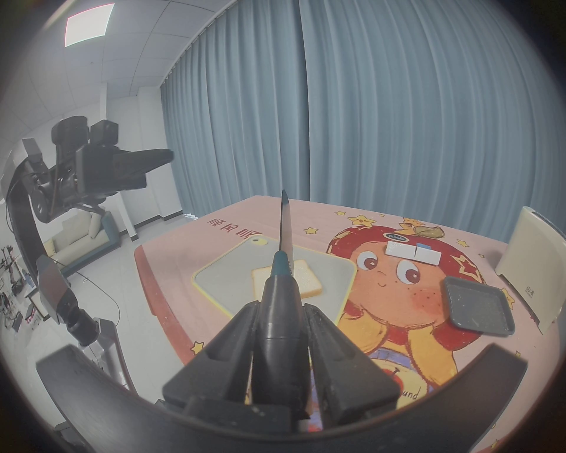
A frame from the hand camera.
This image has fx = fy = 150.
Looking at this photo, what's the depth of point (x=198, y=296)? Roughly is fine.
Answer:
About 22 cm.
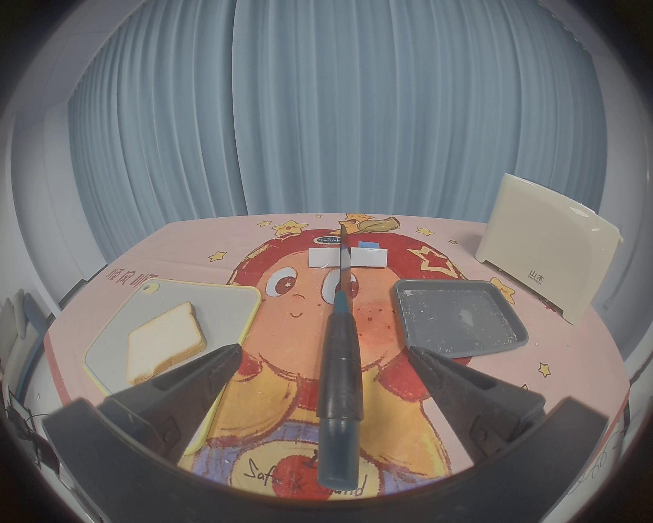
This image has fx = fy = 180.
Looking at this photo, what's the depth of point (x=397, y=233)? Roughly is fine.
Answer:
About 36 cm.
